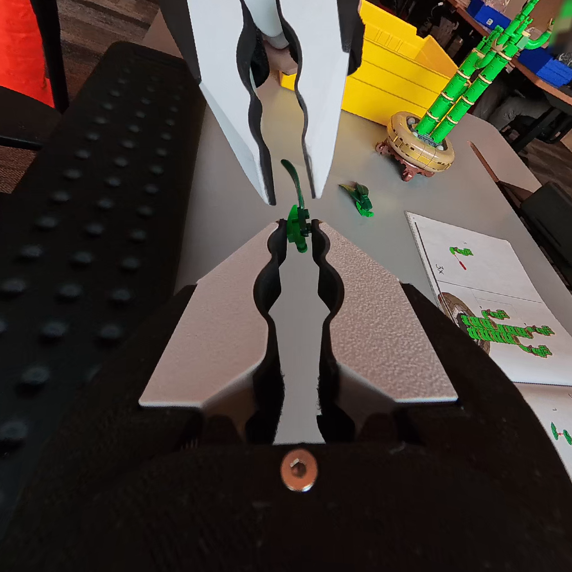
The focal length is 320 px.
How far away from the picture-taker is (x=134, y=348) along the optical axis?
8.0cm

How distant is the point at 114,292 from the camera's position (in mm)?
181

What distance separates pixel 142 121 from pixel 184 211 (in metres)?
0.097

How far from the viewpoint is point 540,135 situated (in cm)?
225.4

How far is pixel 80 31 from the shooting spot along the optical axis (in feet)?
4.817

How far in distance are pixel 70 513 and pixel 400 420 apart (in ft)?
0.188

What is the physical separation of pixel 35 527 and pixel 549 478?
0.268 feet

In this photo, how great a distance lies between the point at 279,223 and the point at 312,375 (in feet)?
0.419

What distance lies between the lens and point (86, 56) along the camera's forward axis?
139.0 centimetres

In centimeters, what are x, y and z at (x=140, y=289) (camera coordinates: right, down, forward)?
(-8.1, 0.0, 18.6)

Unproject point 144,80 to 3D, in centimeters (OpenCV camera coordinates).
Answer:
(-13.3, -19.8, 28.6)

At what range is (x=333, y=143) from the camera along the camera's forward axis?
5.54 inches

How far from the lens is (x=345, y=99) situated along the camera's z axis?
434 millimetres

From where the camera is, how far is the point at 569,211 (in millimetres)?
440

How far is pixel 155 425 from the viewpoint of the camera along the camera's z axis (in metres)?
0.065

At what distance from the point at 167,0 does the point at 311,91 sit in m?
0.078

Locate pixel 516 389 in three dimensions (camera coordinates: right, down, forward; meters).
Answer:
(0.049, 0.021, 0.067)
